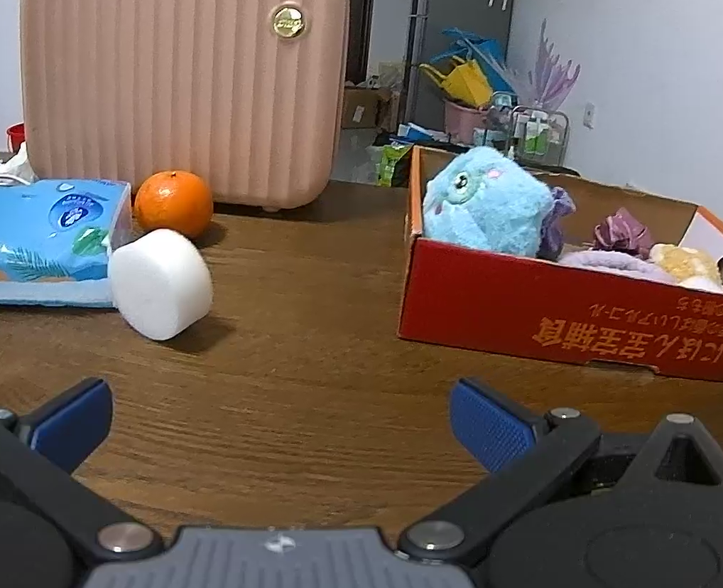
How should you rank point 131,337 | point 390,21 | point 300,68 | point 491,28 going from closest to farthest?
point 131,337 → point 300,68 → point 491,28 → point 390,21

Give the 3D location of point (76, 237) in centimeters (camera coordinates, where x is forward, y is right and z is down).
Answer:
(28.7, -17.2, -3.3)

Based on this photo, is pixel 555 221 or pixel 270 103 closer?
pixel 555 221

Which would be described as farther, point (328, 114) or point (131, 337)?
point (328, 114)

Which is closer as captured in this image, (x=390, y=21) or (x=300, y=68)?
(x=300, y=68)

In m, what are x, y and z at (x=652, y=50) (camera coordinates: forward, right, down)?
(1.295, 0.899, -0.688)

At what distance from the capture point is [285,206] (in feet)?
1.541

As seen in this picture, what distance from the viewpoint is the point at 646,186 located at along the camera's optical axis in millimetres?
1371

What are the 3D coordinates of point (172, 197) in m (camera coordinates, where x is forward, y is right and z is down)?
(0.383, -0.144, -0.073)

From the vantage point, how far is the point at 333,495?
224mm

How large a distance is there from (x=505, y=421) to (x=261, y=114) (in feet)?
1.225

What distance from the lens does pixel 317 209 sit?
50.7 centimetres

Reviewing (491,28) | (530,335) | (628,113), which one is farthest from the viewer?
(491,28)

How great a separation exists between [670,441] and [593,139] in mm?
1890

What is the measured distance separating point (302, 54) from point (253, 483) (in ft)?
1.085

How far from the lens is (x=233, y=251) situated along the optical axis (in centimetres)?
41.0

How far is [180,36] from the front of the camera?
38.6cm

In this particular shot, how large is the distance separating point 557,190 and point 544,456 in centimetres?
30.2

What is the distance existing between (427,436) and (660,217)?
0.398 m

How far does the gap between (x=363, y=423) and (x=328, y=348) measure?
66 mm

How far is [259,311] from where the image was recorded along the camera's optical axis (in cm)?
34.2

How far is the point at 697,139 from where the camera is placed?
43.95 inches

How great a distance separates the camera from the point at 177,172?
1.311 ft
